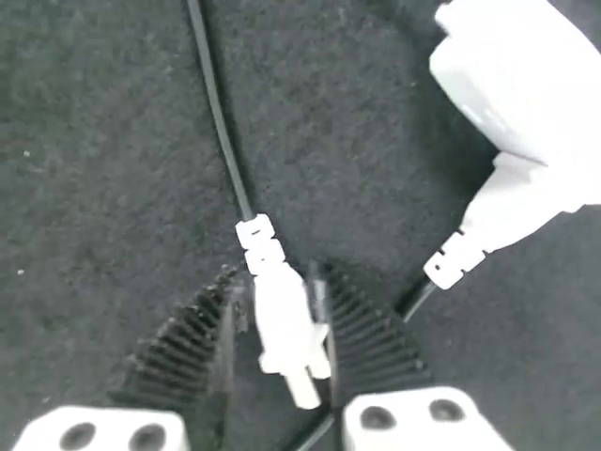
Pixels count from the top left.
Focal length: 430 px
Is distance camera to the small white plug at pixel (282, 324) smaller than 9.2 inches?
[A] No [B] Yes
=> B
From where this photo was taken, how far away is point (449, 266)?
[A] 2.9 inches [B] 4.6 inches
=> B
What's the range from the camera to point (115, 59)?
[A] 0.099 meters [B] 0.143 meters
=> A
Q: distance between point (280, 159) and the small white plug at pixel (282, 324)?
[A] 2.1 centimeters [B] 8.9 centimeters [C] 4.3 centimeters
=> C
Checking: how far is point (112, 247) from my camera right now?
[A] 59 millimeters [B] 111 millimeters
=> B
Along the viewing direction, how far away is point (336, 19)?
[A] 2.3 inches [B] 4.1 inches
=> B
